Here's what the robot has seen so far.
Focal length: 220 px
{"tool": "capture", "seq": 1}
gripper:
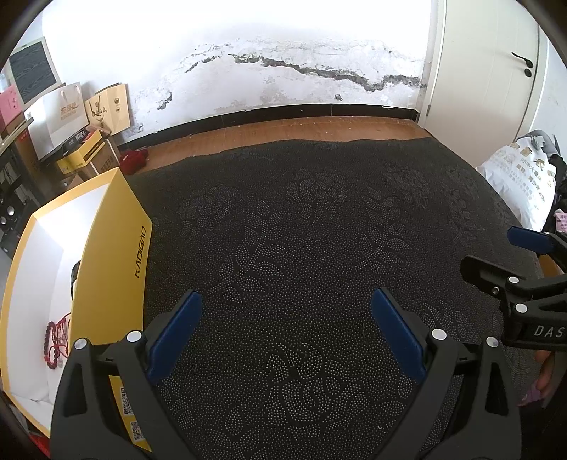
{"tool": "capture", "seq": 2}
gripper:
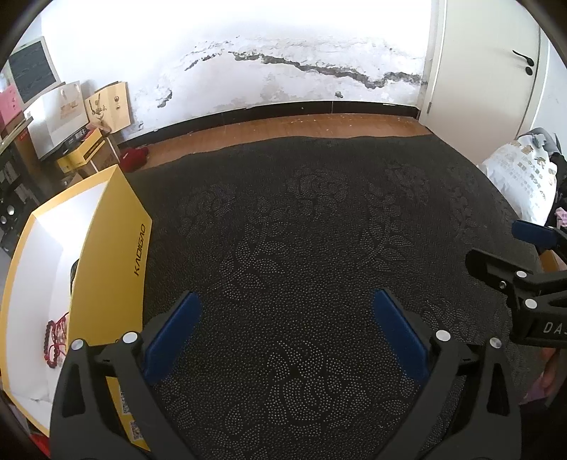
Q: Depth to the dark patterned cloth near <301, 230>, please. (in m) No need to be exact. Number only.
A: 0.26
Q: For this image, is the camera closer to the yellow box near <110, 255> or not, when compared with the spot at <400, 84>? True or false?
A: True
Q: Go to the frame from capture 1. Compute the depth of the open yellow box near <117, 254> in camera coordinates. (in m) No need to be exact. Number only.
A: 0.17
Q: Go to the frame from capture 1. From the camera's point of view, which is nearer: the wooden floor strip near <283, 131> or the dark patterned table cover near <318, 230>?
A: dark patterned table cover
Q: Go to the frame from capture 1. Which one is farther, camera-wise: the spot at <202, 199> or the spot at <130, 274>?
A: spot at <202, 199>
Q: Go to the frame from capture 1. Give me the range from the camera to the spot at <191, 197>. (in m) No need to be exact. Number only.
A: 0.31
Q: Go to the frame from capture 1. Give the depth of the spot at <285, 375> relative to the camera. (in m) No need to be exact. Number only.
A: 0.16
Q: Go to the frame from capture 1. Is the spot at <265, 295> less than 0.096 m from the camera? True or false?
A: False
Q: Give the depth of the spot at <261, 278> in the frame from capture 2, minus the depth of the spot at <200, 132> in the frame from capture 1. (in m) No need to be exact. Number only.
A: -1.15
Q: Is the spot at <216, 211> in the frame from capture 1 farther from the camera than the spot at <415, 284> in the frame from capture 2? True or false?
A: True
